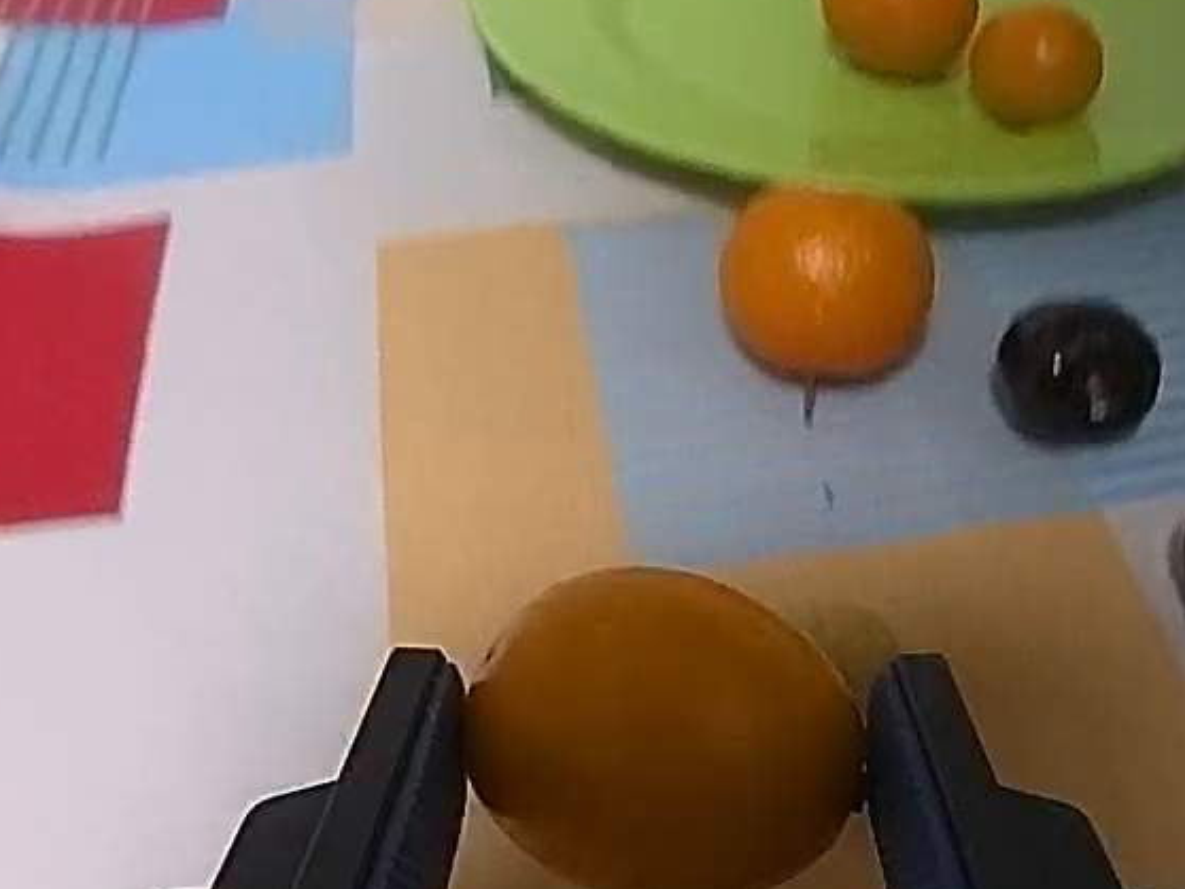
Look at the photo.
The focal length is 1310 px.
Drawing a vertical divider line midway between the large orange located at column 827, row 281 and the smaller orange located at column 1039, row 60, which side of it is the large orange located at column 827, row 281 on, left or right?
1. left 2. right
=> 1
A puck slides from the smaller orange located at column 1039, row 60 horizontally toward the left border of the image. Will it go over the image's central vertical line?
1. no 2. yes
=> 2
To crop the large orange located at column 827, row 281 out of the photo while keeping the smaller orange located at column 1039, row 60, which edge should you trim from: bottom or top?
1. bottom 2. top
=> 1
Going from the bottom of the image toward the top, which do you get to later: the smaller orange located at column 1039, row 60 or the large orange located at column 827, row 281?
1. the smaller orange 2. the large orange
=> 1
